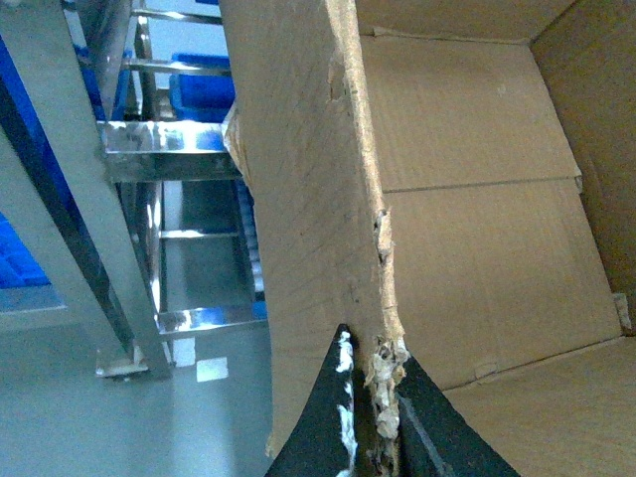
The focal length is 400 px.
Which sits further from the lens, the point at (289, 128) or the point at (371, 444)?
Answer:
the point at (289, 128)
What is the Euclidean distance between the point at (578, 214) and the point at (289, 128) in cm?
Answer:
32.6 cm
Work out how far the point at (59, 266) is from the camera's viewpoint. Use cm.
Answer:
44.8 cm
